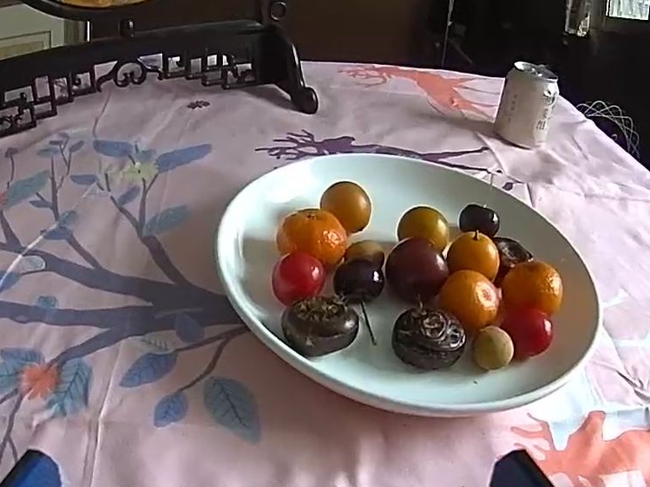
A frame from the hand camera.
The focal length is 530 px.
[request] To slide the red tomato near x=299, y=273 until it touches the dark round fruit near x=415, y=269, which way, left or right, must the red tomato near x=299, y=273 be pushed as seen in the image?
[reply] right
[request] To slide the dark round fruit near x=415, y=269 away from the red tomato near x=299, y=273, which way do I push it, right or left, from the camera's view?
[reply] right
